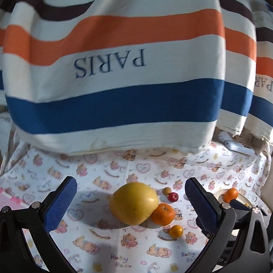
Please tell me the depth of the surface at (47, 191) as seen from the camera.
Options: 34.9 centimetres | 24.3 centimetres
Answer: 24.3 centimetres
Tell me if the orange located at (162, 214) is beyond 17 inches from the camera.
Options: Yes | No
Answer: No
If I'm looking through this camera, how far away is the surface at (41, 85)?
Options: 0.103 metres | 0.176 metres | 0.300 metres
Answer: 0.176 metres
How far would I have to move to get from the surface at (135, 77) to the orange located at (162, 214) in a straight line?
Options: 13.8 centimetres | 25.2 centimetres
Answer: 25.2 centimetres
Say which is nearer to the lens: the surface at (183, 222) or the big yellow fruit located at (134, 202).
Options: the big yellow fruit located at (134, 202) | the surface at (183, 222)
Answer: the big yellow fruit located at (134, 202)
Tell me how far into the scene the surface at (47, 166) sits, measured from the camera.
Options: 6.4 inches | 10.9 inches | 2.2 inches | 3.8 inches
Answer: 10.9 inches
